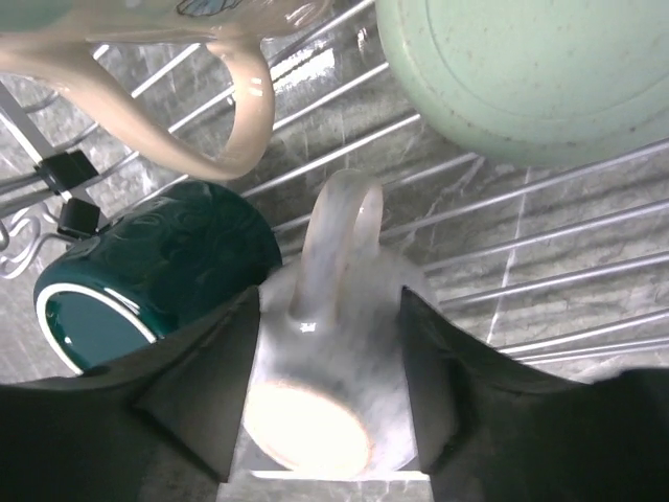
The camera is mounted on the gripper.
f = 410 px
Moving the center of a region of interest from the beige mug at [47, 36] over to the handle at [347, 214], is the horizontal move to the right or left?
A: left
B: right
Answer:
B
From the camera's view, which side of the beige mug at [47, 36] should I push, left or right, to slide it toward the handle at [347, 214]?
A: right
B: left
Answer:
B
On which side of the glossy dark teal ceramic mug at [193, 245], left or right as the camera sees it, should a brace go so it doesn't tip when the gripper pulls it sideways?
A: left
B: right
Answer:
B
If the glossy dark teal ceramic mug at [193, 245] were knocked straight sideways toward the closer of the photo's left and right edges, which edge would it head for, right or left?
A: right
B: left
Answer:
B
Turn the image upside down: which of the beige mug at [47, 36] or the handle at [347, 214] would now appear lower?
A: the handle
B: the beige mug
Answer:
B
